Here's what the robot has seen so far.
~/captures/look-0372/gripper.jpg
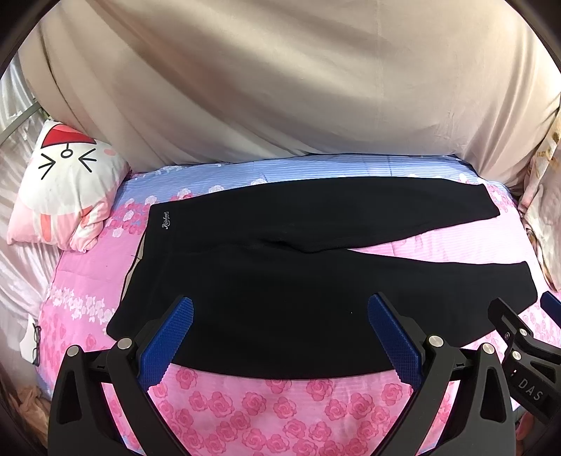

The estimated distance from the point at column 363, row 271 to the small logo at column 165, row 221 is 17 inches.
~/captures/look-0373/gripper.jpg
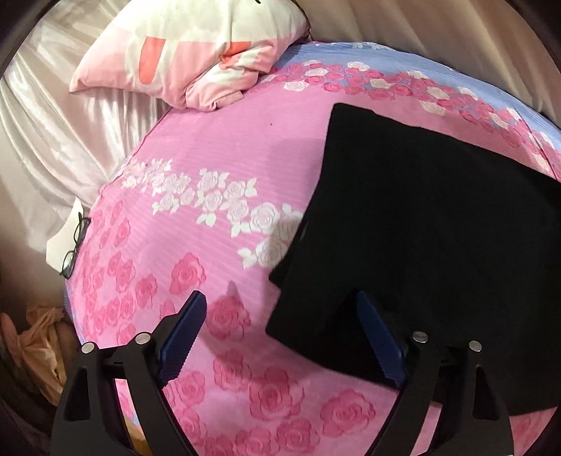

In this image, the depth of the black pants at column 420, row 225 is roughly 4 inches.
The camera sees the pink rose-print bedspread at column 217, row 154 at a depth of 9 inches.
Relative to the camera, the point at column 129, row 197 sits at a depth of 10 inches.
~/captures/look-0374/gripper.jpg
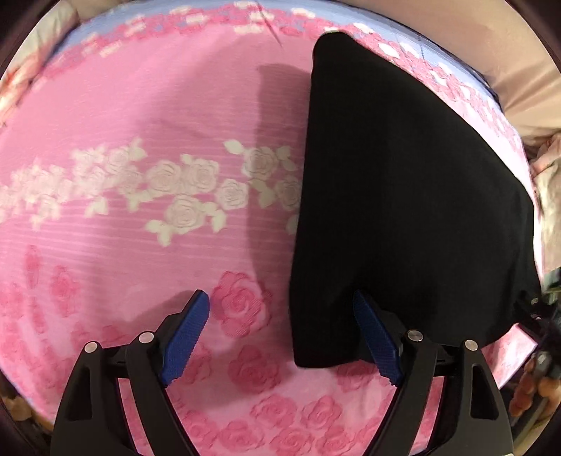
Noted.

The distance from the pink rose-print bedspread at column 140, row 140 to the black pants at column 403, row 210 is 7 inches.
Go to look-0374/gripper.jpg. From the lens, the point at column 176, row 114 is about 5 inches away.
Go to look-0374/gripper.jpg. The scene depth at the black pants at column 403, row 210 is 4 inches.
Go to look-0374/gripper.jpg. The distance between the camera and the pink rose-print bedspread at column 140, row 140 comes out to 5 inches.
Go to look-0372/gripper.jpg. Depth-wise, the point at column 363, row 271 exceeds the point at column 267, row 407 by 4 inches.
